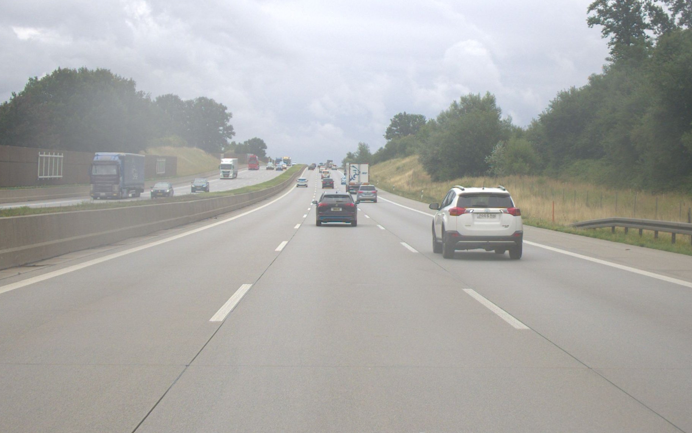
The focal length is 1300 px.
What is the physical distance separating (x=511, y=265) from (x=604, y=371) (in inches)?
625

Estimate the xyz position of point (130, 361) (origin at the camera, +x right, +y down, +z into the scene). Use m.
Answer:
(-1.90, 1.27, 11.46)

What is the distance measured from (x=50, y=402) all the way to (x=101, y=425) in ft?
3.31

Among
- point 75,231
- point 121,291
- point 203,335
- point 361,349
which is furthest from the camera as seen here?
point 75,231

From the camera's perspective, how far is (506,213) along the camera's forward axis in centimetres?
2754

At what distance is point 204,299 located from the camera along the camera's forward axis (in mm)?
17984

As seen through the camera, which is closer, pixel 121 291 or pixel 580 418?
pixel 580 418

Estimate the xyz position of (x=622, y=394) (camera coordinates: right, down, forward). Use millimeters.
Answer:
(2139, 1367, 10051)

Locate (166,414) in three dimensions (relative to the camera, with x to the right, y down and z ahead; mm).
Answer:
(-1217, 1332, 8811)

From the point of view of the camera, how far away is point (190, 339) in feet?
42.9

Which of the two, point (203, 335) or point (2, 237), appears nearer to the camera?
point (203, 335)

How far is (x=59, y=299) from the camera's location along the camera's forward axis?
1775 cm

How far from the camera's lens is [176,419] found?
870 centimetres

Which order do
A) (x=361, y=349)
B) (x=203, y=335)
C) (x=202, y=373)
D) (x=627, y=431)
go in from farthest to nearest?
(x=203, y=335) > (x=361, y=349) > (x=202, y=373) > (x=627, y=431)

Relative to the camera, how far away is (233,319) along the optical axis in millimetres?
15351

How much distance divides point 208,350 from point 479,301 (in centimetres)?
653

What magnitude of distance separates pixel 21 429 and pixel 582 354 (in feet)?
19.2

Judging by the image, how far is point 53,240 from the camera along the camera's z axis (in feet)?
93.6

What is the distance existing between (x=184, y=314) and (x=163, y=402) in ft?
21.8

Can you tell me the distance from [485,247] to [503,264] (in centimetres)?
103

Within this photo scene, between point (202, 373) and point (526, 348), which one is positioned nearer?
point (202, 373)

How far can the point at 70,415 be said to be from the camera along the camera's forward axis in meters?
8.83

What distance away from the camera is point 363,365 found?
11.4 m
